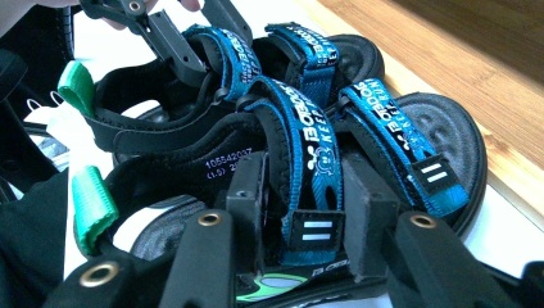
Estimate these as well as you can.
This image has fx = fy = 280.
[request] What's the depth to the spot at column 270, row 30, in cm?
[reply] Its depth is about 17.7 centimetres.
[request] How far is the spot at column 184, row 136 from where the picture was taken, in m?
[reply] About 0.142 metres.
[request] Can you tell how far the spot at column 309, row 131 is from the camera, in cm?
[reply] About 9.1 centimetres.
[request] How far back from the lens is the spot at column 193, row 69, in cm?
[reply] Maybe 14.4 centimetres.
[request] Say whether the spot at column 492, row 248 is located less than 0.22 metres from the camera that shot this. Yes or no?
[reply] yes
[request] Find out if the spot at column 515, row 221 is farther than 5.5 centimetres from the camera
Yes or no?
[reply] yes
